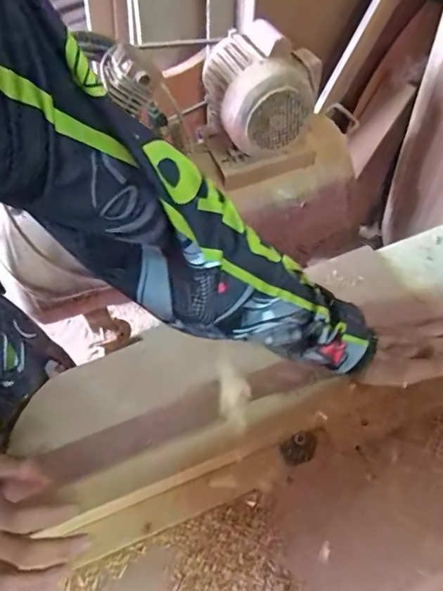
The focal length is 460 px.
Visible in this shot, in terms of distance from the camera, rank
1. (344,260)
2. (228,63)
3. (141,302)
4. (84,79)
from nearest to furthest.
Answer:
1. (84,79)
2. (141,302)
3. (344,260)
4. (228,63)

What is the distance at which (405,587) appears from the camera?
41.8 centimetres

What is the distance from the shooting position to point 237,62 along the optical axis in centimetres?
98.2

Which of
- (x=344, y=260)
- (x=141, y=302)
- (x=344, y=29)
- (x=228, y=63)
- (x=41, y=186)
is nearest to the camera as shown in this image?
(x=41, y=186)

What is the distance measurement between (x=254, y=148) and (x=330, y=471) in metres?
0.734

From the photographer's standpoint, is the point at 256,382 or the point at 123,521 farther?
the point at 256,382

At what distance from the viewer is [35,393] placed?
561 mm

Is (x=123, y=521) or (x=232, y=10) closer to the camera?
(x=123, y=521)

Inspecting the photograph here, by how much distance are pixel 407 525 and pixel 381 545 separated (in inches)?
1.30

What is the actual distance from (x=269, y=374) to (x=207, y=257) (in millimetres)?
249

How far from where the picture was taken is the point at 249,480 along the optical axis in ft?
1.617

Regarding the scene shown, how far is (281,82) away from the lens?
0.933m

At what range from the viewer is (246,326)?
0.430 meters

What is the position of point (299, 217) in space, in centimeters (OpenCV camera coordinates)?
(21.6, -21.6, 128.5)

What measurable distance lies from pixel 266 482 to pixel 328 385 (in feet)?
0.410

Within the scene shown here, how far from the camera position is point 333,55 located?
146.6 centimetres

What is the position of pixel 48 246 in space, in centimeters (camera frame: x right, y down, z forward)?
(-38.8, -10.9, 103.5)

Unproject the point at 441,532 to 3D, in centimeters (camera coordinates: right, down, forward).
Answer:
(21.2, 22.8, 44.6)

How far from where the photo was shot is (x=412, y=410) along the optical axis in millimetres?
530

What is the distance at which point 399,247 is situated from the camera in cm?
69.0

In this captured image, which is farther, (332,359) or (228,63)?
(228,63)

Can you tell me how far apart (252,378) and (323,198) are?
2.689 ft

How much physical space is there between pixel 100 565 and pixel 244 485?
161 mm
